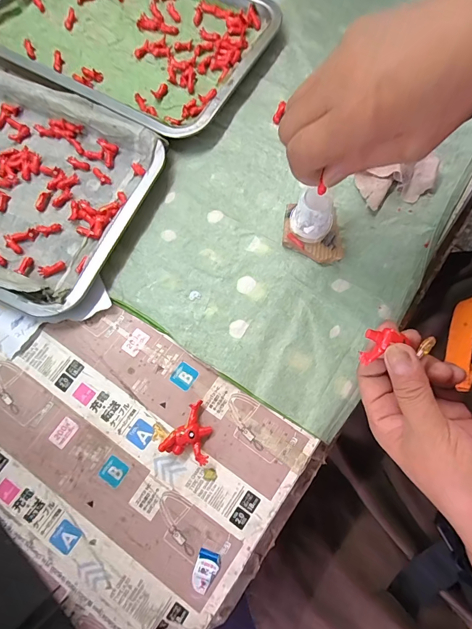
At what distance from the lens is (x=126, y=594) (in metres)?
0.251

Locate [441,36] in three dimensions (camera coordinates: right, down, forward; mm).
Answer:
(108, -144, 178)

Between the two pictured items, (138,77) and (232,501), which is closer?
(232,501)

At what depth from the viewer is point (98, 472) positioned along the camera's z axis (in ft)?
0.917

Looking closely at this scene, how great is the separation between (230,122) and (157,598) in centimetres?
44.5

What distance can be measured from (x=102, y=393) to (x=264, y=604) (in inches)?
12.72

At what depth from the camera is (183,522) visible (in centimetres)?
26.2

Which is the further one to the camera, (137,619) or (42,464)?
(42,464)

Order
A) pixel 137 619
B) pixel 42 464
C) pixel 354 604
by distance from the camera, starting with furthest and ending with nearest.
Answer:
pixel 354 604 > pixel 42 464 > pixel 137 619

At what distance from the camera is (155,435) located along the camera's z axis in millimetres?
274

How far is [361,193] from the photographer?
33.2cm

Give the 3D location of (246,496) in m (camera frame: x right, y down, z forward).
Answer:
(0.009, 0.149, 0.264)

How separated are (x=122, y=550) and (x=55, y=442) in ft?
0.342

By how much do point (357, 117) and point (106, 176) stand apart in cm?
26.0

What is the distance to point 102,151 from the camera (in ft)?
1.213

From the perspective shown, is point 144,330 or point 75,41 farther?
point 75,41

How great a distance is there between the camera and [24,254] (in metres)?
0.342

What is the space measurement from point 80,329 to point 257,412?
0.179 m

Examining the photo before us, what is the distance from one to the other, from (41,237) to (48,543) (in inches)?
10.69

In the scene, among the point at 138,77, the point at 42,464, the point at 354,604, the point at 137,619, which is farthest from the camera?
the point at 138,77

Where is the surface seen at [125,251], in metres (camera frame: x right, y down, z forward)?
(-0.106, -0.059, 0.338)

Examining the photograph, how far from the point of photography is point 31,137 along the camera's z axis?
38.5 centimetres

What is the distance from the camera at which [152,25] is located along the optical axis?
415 mm
